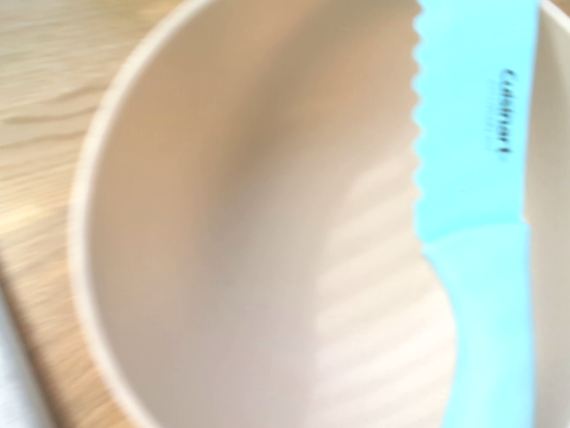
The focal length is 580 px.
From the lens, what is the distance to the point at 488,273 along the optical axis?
0.183 m

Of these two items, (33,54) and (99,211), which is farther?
(33,54)

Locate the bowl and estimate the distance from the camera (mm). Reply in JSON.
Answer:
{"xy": [213, 230], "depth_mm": 259}

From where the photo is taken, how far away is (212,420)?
212mm

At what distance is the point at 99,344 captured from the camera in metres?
0.189

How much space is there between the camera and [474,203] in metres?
0.187

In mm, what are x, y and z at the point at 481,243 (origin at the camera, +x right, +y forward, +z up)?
(61, 183, -9)

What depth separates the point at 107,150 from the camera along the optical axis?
0.661 feet

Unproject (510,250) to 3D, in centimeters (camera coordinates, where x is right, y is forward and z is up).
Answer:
(7.0, 18.3, -1.1)

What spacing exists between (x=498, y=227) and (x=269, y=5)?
115 mm

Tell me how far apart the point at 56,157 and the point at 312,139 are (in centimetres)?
12.9

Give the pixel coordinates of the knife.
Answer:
[477, 181]

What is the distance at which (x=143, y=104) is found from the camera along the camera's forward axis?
0.211m

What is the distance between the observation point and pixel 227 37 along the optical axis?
0.725 ft

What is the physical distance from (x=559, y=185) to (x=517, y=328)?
0.072 meters

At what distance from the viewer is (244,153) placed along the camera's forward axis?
0.875ft

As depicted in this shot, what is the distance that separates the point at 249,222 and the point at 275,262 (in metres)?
0.022

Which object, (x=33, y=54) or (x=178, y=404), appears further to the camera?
(x=33, y=54)
